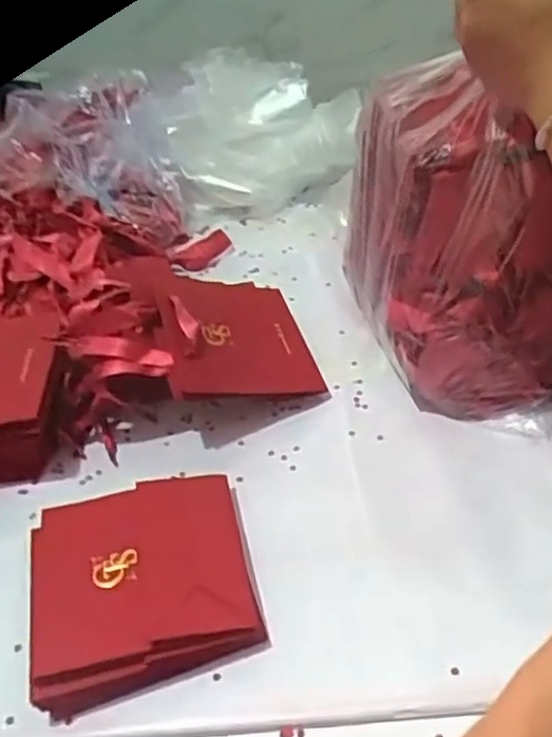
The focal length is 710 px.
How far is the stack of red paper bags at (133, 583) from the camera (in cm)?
49.8
